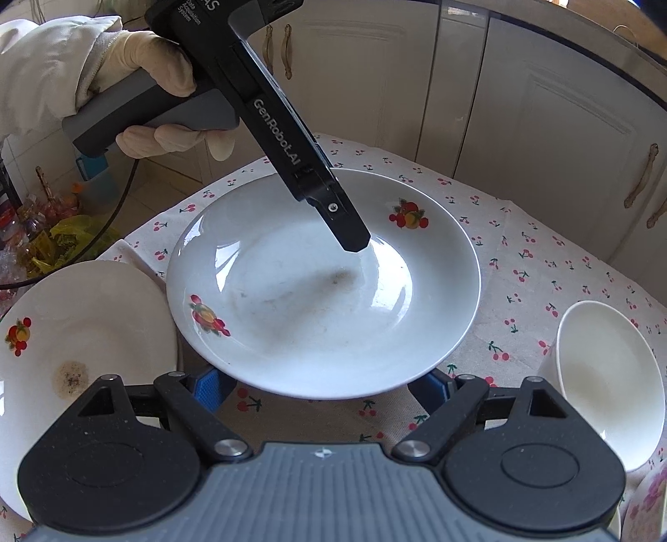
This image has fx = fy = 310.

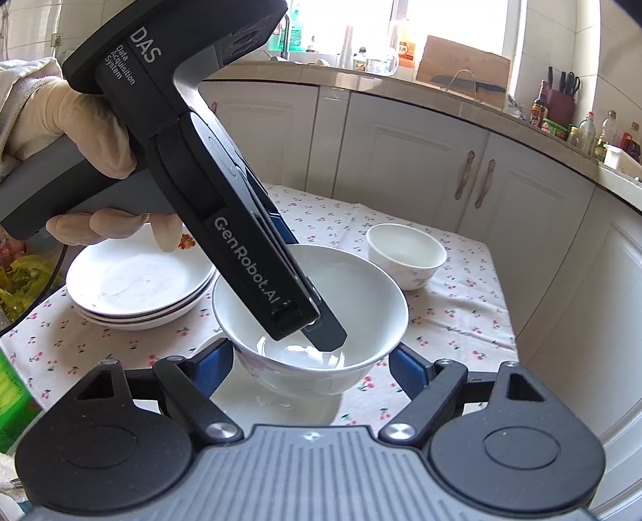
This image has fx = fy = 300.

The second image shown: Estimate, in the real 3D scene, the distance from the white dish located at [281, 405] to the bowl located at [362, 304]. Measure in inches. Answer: Roughly 4.6 inches
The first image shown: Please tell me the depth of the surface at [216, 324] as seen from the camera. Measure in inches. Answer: Roughly 5.5 inches
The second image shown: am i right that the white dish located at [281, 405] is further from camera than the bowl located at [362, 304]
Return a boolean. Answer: True
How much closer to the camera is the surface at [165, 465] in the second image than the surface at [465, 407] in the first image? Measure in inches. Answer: 1.2 inches
